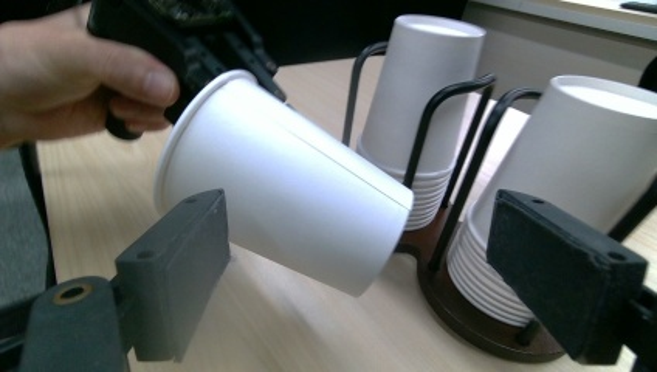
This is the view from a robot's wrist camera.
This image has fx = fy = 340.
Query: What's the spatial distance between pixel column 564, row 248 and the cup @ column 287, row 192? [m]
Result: 0.09
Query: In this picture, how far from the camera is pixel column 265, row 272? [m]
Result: 0.23
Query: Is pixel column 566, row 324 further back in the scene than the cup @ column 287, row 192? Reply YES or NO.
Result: NO.
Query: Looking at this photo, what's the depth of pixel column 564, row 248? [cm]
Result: 7
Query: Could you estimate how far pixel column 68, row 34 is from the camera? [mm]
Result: 149
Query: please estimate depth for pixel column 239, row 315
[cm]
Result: 20
